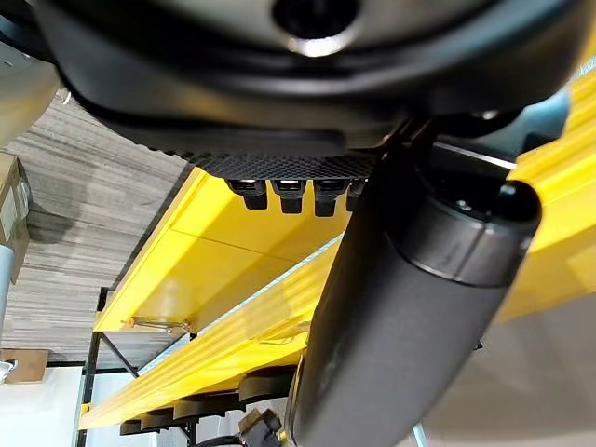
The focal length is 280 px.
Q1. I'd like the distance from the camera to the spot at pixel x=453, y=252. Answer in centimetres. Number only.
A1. 5

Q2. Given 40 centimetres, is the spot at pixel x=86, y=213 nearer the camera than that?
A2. No

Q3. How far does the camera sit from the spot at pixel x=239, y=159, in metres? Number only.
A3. 0.07

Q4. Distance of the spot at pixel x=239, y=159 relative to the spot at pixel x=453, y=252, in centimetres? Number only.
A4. 6

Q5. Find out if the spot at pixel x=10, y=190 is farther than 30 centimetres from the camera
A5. Yes

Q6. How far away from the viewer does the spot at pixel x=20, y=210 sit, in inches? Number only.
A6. 29

